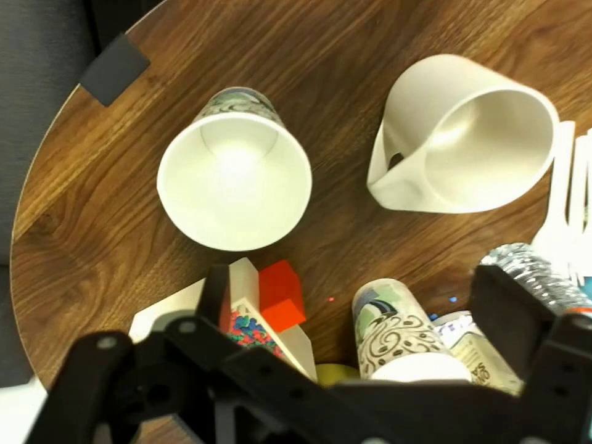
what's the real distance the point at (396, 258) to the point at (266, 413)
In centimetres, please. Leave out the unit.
38.1
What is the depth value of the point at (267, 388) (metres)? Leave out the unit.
0.084
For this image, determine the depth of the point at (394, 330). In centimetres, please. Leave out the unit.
38.5
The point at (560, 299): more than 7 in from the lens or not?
yes
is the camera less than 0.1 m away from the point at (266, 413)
yes
